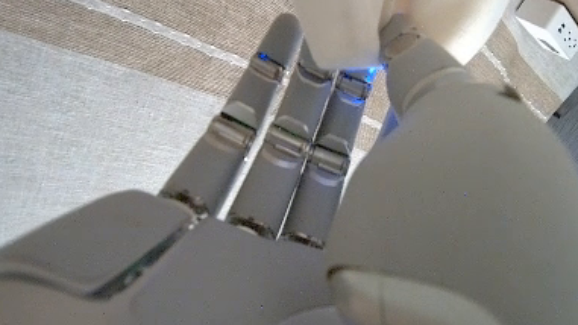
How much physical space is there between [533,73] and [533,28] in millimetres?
154

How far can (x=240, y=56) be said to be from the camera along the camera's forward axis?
45.8cm

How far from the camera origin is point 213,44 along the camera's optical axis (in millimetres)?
440

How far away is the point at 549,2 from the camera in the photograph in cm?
52.5

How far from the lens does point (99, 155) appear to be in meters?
0.477

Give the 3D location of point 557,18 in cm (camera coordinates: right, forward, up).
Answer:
(47.5, 52.5, 23.5)

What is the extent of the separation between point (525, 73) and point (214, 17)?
662 mm

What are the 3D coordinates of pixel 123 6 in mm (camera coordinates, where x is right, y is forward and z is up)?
(-171, 392, 153)

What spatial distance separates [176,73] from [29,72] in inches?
5.48

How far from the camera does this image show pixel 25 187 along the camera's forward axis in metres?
0.472

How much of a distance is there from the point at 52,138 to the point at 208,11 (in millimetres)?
230

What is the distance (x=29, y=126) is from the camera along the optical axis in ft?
1.423

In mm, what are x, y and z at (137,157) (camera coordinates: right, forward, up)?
(-197, 493, 7)

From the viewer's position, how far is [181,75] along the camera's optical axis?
0.449m

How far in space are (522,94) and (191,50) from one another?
713 millimetres

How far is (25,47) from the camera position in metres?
0.390

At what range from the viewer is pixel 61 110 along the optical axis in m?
0.433

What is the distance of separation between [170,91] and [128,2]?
4.01 inches
